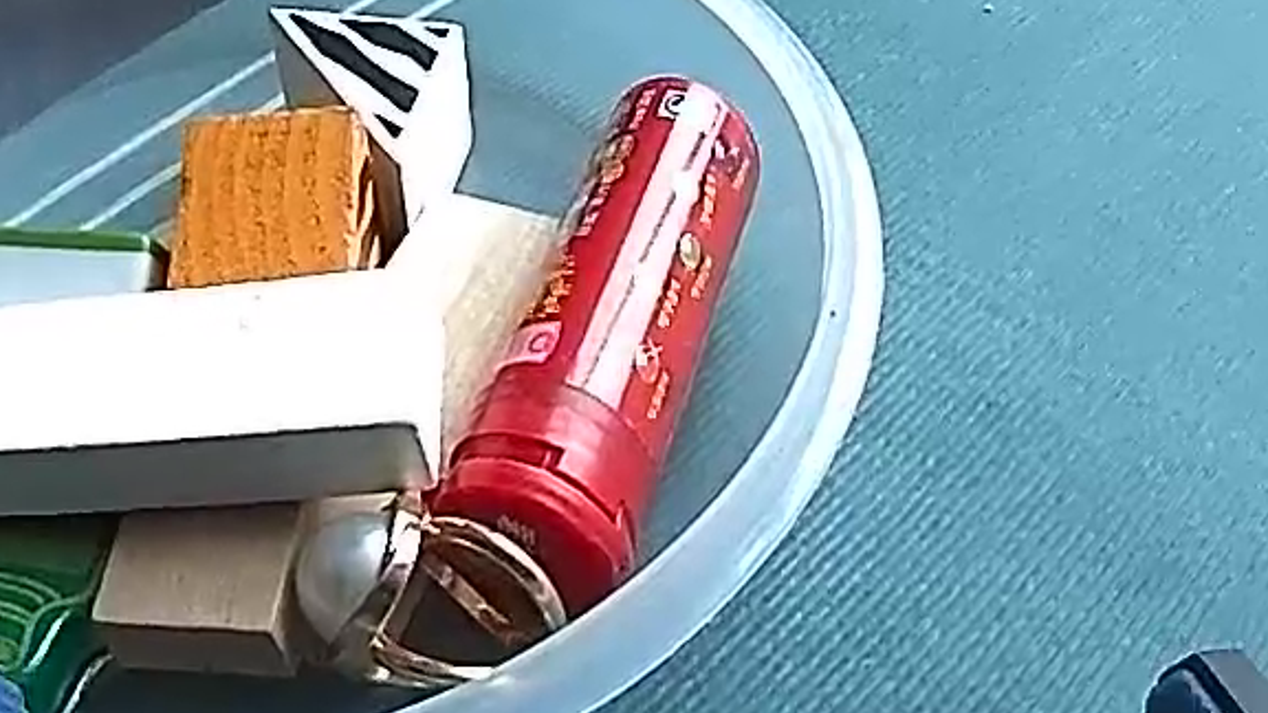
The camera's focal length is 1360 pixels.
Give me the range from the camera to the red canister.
roughly 18.2 cm

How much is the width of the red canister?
roughly 2.6 cm

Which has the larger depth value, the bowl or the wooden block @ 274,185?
the bowl

